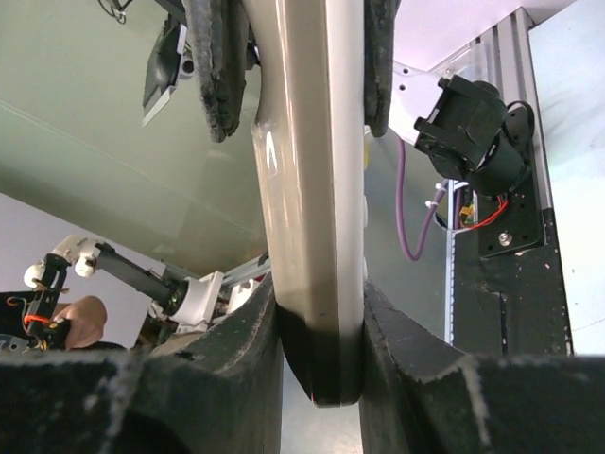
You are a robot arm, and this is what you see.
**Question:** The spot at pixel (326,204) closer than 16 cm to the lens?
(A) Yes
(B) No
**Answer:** A

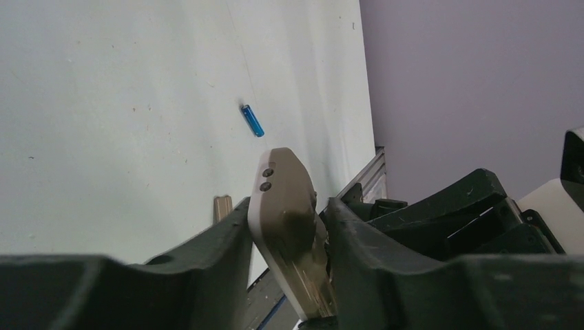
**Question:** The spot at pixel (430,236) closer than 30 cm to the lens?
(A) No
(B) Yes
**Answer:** B

